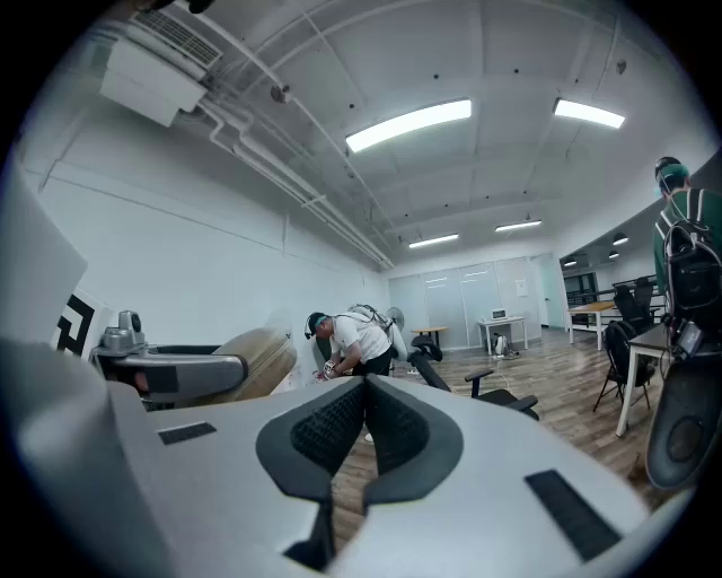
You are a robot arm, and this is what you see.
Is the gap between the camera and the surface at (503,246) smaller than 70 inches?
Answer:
no
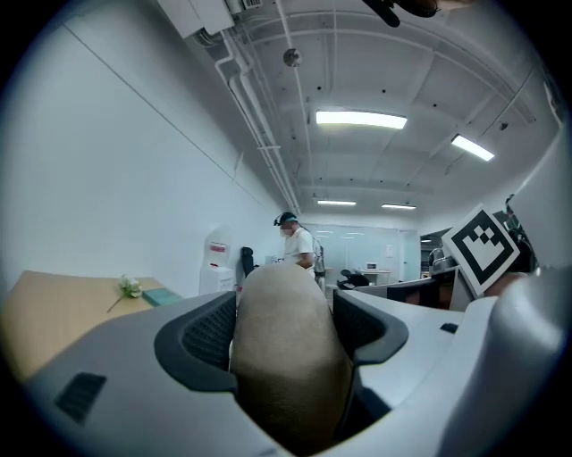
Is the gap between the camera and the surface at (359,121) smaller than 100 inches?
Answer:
yes
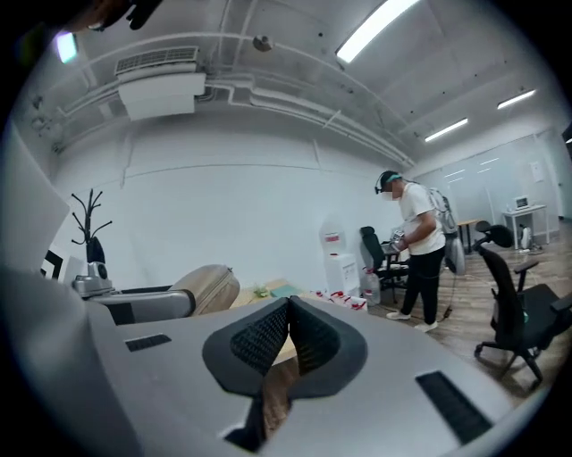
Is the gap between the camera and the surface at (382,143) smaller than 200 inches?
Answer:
yes
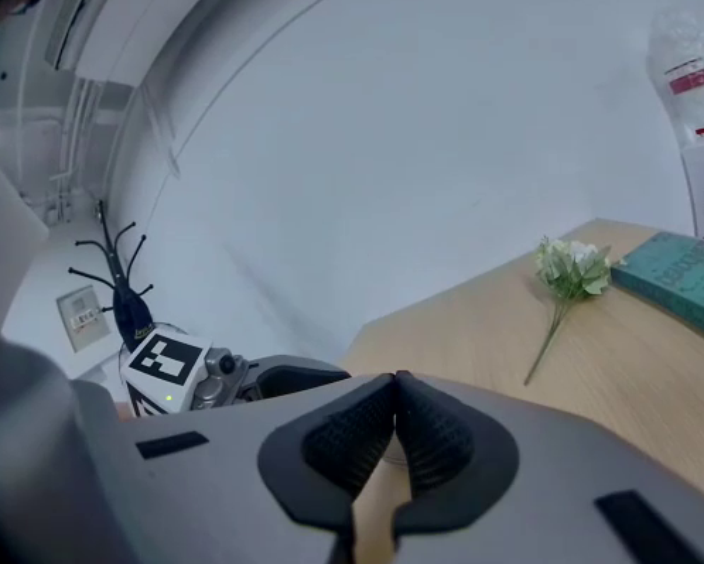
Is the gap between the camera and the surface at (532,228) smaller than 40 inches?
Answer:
yes
